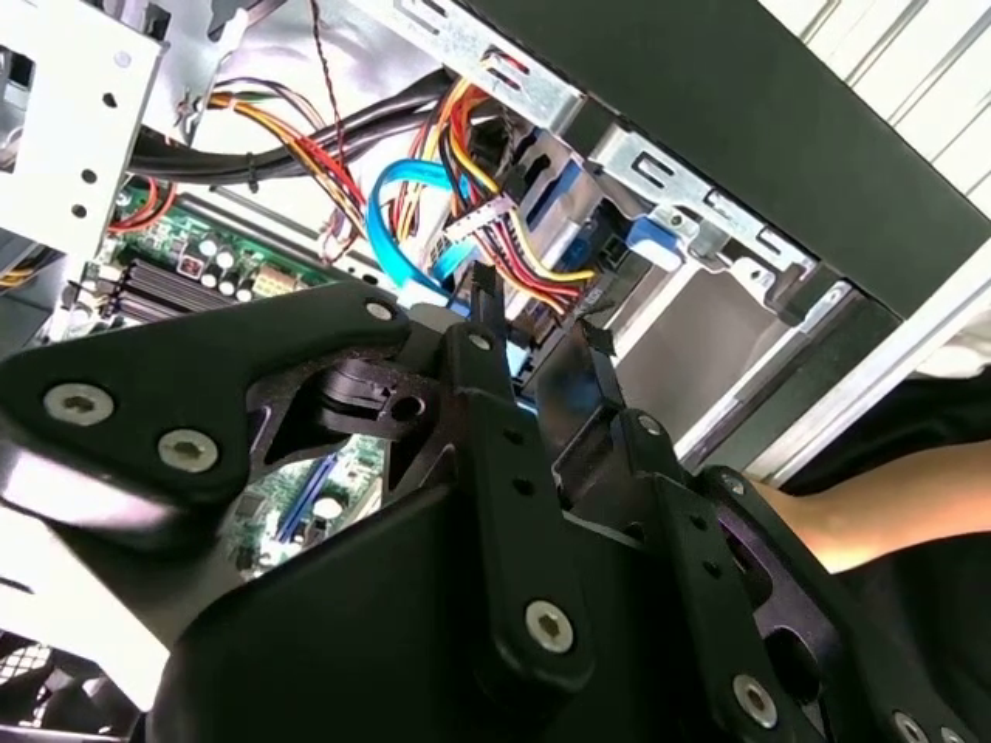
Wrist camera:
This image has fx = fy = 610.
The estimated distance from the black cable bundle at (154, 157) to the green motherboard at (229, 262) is 4 inches.
